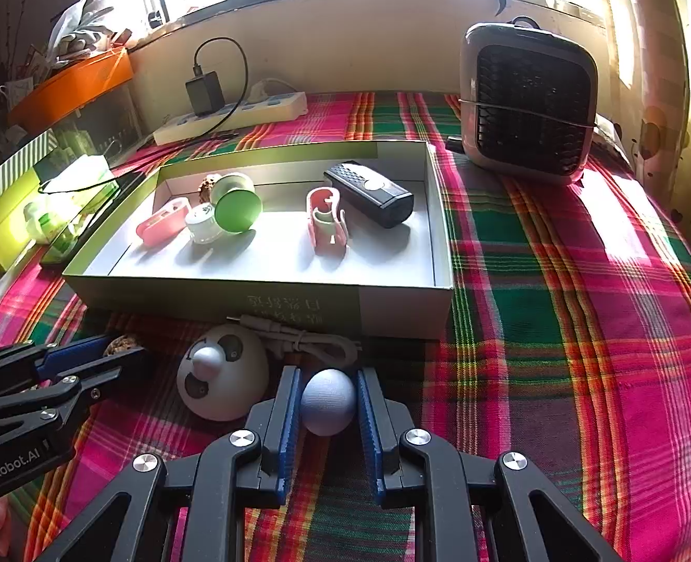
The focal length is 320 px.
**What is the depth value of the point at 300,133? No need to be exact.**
35 cm or so.

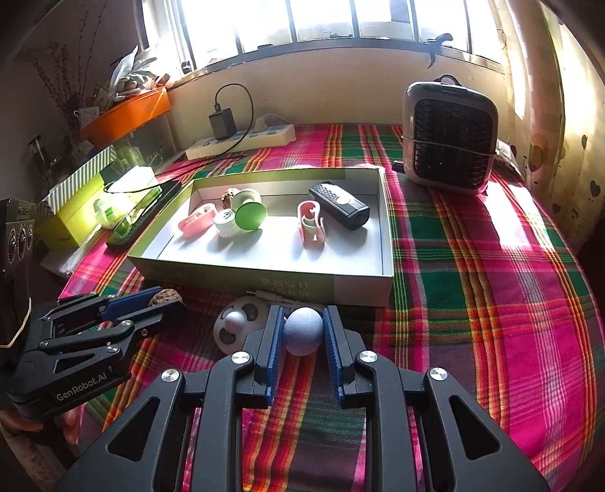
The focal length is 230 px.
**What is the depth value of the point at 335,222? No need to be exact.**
23 cm or so.

